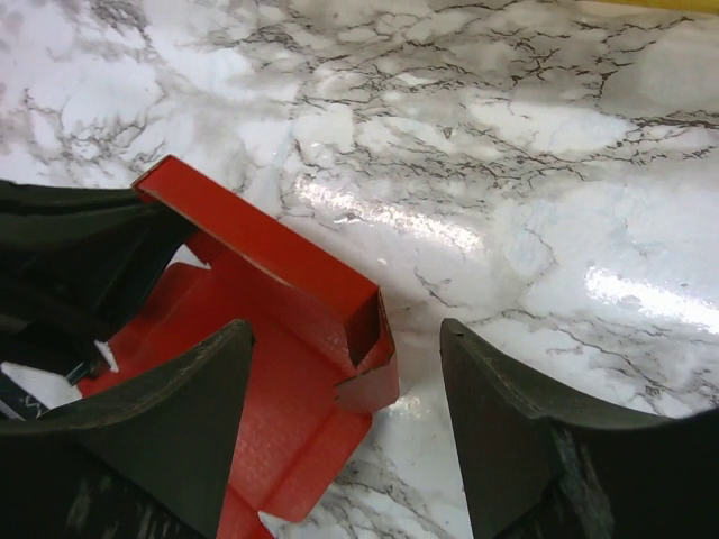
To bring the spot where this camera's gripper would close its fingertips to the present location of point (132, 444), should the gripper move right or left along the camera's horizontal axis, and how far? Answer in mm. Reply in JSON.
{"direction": "left", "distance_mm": 32}

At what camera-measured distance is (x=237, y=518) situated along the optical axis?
0.207m

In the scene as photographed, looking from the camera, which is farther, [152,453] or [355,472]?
[355,472]

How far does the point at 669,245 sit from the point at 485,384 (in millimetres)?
156

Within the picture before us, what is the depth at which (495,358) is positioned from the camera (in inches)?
4.13

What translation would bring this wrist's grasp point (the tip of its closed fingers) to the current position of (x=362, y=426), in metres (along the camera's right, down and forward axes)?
(0.006, 0.057, 0.071)

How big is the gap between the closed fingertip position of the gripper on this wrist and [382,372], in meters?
0.036

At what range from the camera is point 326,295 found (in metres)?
0.166

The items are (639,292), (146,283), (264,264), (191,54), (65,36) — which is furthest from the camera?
(65,36)

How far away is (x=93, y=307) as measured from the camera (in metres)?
0.201

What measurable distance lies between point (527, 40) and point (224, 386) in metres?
0.222

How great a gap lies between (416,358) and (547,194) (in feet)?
0.349

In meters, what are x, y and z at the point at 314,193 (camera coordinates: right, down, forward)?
(-0.029, -0.047, 0.264)

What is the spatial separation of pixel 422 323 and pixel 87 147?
0.964 feet

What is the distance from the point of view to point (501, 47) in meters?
0.231

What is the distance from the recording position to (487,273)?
224mm

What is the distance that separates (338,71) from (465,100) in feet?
0.265

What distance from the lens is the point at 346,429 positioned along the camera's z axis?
8.62 inches

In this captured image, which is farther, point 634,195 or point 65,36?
point 65,36

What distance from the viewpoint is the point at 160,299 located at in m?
0.257

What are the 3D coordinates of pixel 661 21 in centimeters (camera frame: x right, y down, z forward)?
(14.1, -11.8, 20.6)

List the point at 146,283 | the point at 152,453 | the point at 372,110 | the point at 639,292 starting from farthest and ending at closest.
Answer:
the point at 372,110 → the point at 146,283 → the point at 639,292 → the point at 152,453

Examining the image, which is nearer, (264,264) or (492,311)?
(264,264)

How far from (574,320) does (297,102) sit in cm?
20.2

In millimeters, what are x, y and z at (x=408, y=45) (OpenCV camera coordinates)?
(26, -129, 250)

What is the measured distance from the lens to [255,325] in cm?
24.6

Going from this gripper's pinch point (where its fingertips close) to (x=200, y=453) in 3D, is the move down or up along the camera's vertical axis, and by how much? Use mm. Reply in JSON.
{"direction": "down", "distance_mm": 22}
